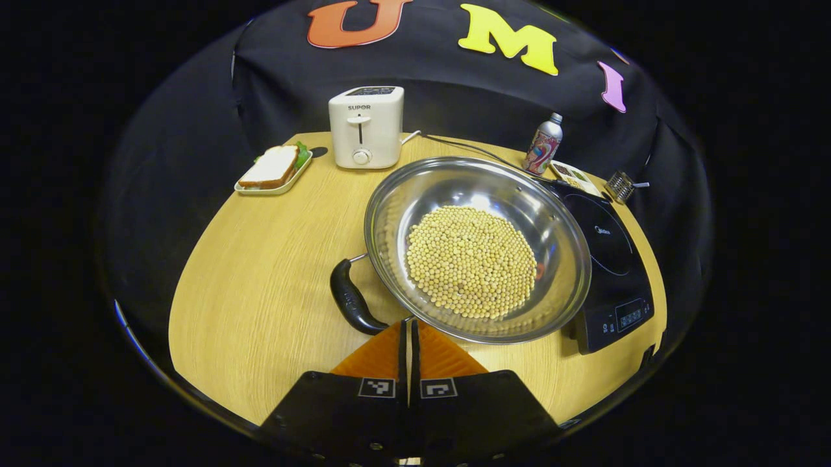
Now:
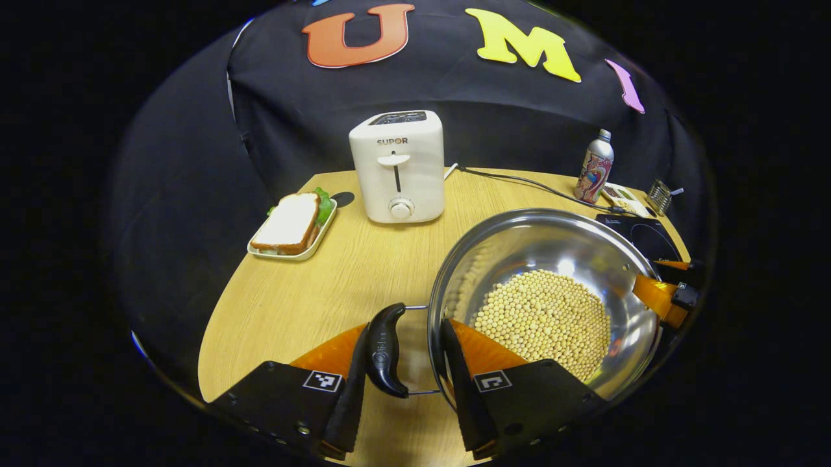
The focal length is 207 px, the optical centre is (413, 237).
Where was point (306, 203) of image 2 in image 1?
[287, 153]
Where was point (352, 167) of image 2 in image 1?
[328, 127]
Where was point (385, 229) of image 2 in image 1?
[348, 173]
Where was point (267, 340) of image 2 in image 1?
[242, 254]
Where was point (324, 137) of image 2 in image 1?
[309, 103]
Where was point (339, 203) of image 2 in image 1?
[314, 154]
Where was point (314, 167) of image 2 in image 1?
[296, 128]
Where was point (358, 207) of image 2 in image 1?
[329, 157]
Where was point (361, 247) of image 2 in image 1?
[326, 185]
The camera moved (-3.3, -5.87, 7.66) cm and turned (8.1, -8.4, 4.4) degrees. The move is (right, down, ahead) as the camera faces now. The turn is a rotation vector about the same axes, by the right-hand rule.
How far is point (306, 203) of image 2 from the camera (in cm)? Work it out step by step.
In image 1: (287, 153)
Lens distortion: too large to triangulate
Depth: about 29.8 cm
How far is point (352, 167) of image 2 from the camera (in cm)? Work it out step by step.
In image 1: (328, 127)
Lens distortion: too large to triangulate
Depth: about 54.0 cm
